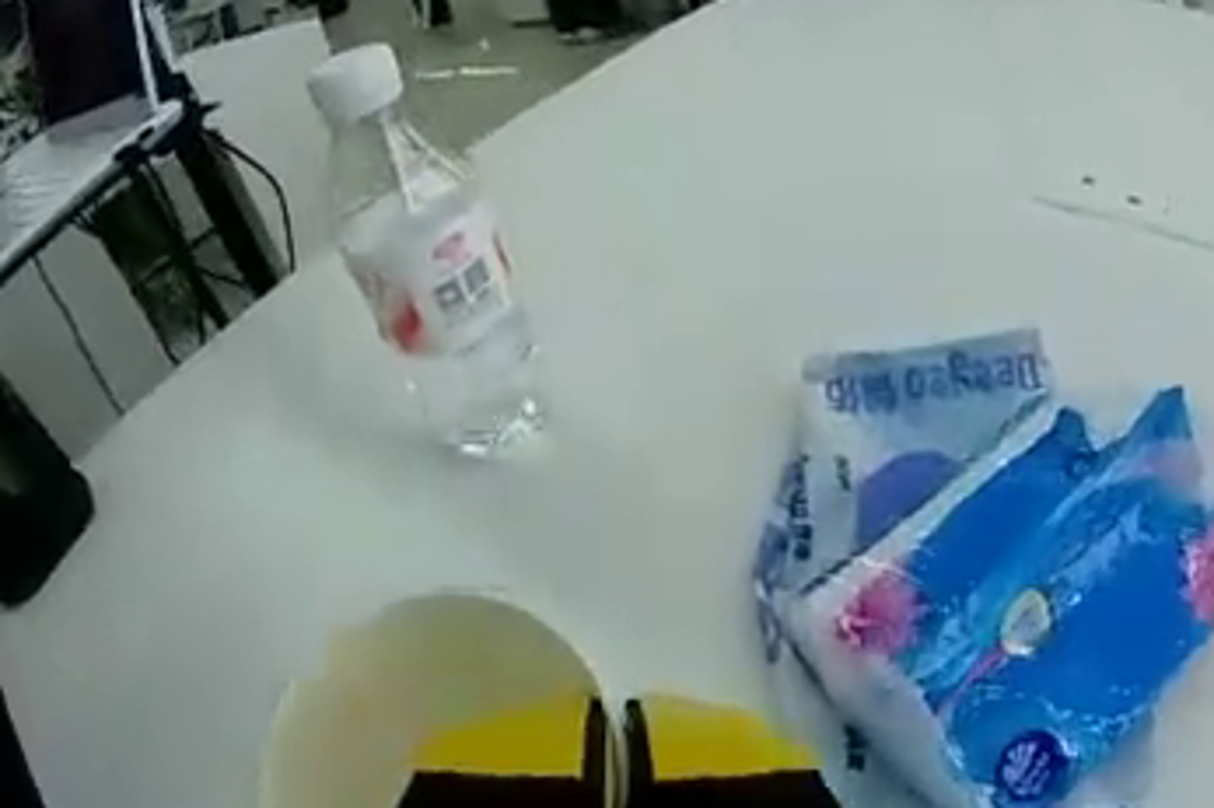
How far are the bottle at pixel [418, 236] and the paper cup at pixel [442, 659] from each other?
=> 16.4 cm.
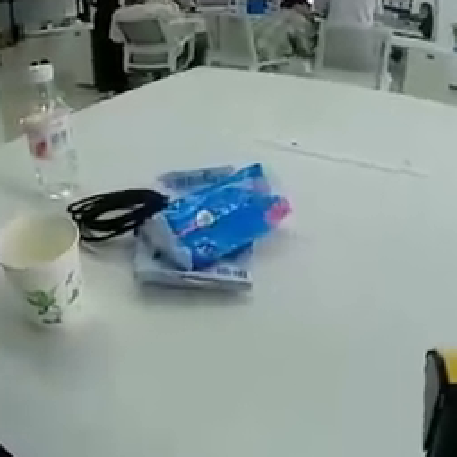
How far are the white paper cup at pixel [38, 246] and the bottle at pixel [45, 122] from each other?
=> 19.6 cm.
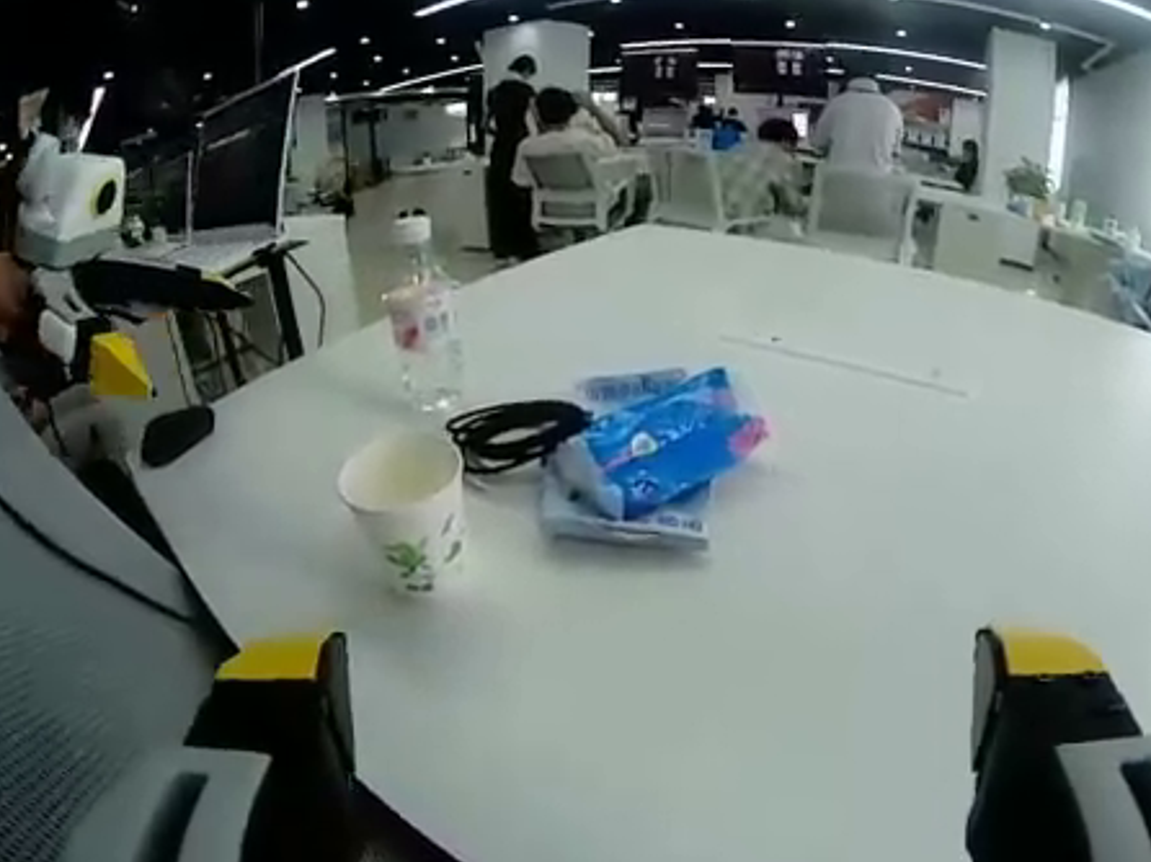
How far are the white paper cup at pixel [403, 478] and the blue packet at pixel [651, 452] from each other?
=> 15.9 cm.
